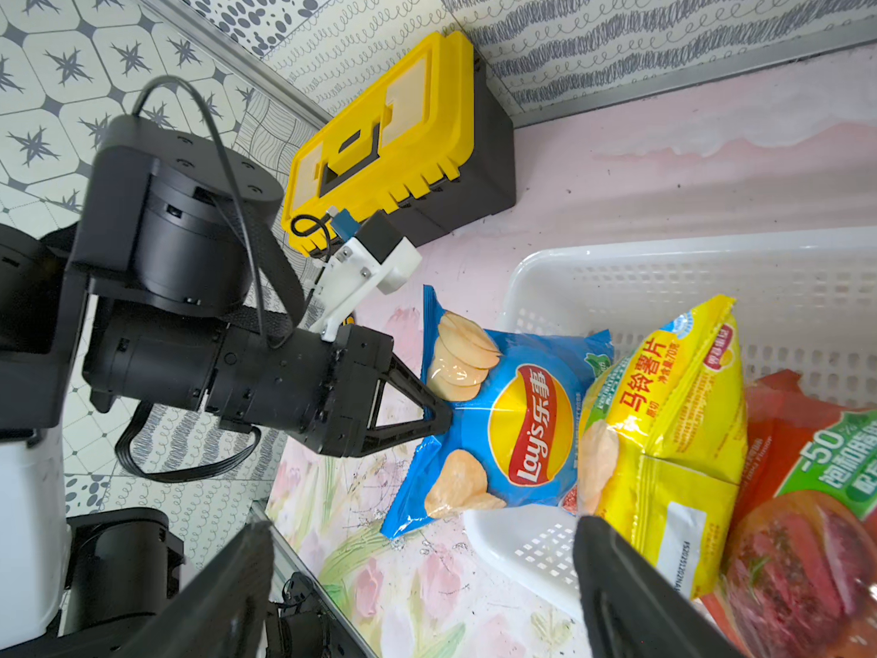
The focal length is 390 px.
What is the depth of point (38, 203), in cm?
54.7
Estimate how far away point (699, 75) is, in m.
0.437
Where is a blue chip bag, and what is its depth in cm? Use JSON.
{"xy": [512, 432], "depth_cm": 26.7}
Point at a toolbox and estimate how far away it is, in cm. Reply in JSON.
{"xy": [414, 155], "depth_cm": 45.6}
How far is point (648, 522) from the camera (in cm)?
19.7
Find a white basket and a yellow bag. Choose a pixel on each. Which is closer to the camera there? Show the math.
White basket: at (860, 304), depth ≈ 26.4 cm
Yellow bag: at (677, 415), depth ≈ 19.8 cm
Depths: 19.8 < 26.4
Closer: yellow bag
